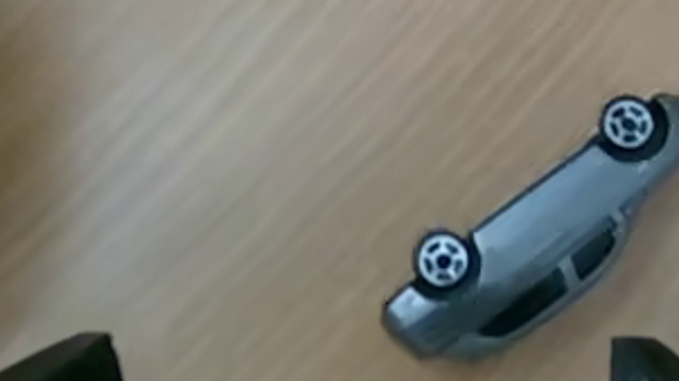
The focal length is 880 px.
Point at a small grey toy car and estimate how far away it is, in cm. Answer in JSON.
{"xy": [486, 287], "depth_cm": 15.0}
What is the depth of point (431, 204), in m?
0.17
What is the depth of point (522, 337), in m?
0.16
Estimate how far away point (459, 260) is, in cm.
14.9
